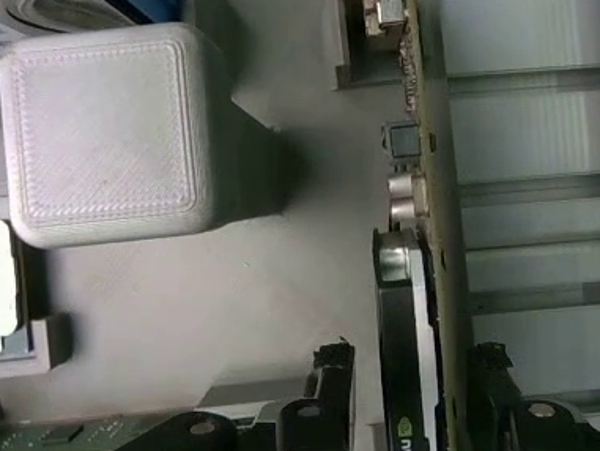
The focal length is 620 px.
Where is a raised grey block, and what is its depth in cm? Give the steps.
Pixel: (106, 137)
Opposite edges: (131, 28), (154, 236)
Apparent span = √((154 − 131)² + (236 − 28)²) = 209 px
Real span ≈ 2.8 cm
Depth = focal length × real span ÷ apparent span = 620 × 2.8 ÷ 209 = 8.3 cm
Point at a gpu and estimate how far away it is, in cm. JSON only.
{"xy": [413, 264], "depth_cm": 14.8}
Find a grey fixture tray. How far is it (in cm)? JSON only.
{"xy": [273, 311], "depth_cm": 22.2}
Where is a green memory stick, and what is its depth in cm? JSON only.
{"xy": [5, 442], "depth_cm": 20.0}
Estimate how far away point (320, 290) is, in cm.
22.3
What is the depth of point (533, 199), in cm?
22.8
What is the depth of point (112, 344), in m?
0.219
